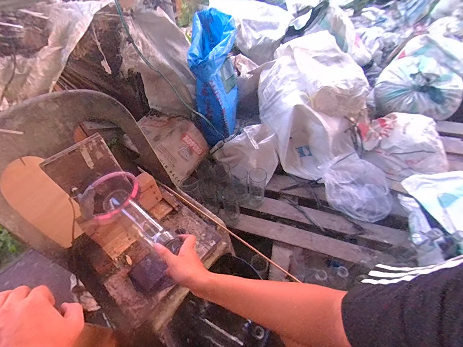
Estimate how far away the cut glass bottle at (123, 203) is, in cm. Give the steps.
Endpoints: (115, 171), (175, 254)
True span ≈ 25.4 cm
Apparent span = √((175 - 115)² + (254 - 171)²) = 102 px
Focal length ≈ 240 px
Distance from the camera = focal length · true span / apparent span = 240 · 25.4 / 102 = 59.8 cm
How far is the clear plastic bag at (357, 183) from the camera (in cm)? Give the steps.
Endpoints: (325, 195), (391, 195)
True span ≈ 31.4 cm
Apparent span = 391 - 325 = 66 px
Distance from the camera = focal length · true span / apparent span = 240 · 31.4 / 66 = 114.2 cm
